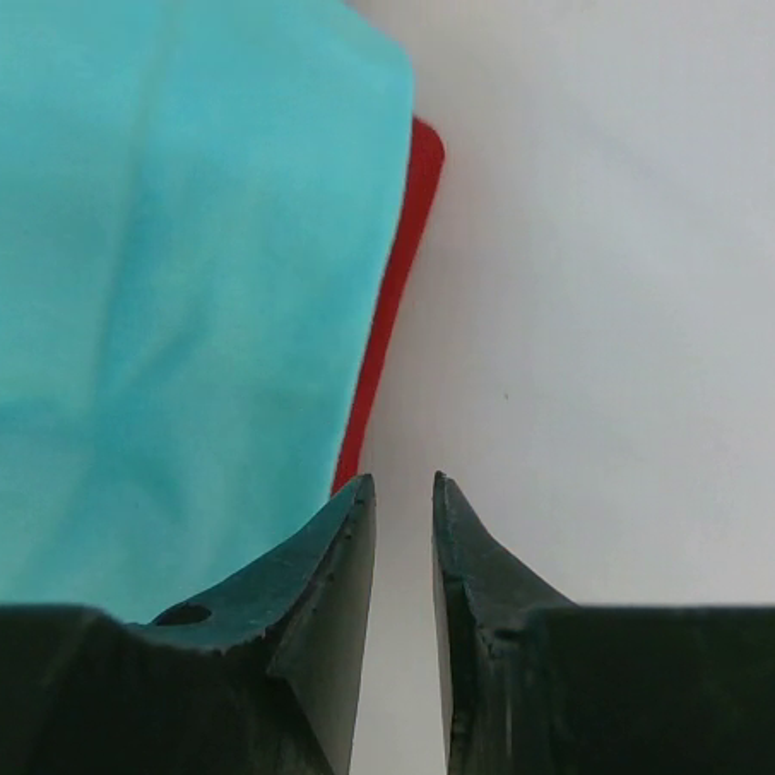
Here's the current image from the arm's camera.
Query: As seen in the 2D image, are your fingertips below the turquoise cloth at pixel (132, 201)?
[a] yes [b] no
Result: [a]
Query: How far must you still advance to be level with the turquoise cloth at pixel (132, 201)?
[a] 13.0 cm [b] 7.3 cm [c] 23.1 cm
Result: [b]
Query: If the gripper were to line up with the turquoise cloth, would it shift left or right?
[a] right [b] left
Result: [b]
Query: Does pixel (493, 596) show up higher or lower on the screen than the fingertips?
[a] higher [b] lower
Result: [b]
